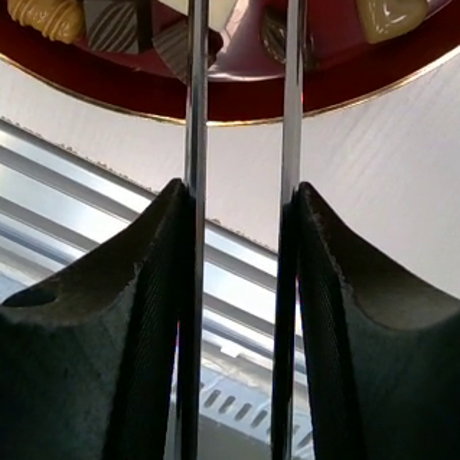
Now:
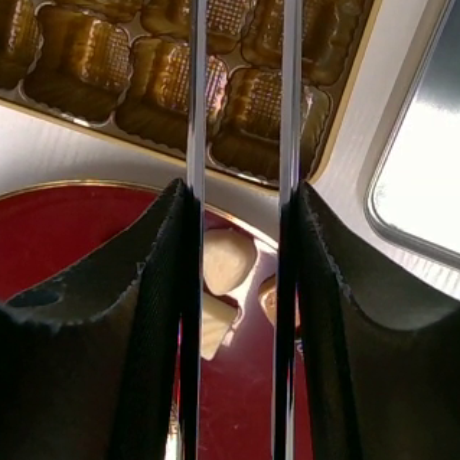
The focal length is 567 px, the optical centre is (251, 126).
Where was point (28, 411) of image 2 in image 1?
on the gripper
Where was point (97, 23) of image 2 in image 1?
out of view
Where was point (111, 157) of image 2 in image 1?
out of view
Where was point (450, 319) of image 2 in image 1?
on the gripper
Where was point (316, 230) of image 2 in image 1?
on the gripper
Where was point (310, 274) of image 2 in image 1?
on the gripper
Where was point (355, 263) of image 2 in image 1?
on the gripper
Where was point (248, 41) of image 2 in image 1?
out of view
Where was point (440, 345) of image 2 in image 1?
on the gripper
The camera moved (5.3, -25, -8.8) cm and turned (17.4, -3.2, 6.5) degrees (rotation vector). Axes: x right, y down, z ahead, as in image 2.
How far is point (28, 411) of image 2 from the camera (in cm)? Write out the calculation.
In image 1: it moves with the camera, so can't triangulate
Depth by eye ~ 4.4 cm
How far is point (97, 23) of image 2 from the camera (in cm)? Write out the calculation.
In image 1: out of view, so can't triangulate
Depth by eye ~ 26.7 cm
